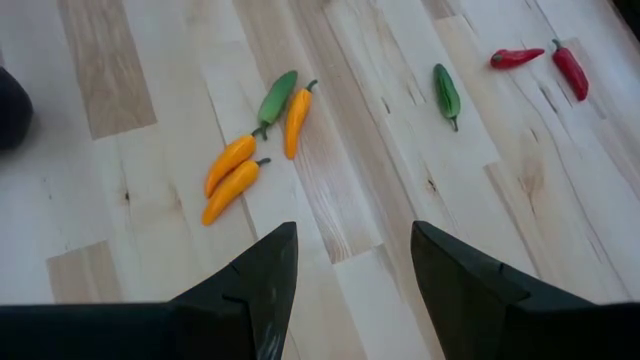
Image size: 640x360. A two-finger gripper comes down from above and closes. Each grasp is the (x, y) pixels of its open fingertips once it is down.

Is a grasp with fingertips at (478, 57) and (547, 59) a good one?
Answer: Yes

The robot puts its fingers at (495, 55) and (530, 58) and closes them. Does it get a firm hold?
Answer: No

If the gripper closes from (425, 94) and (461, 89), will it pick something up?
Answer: Yes

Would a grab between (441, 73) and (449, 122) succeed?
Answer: No

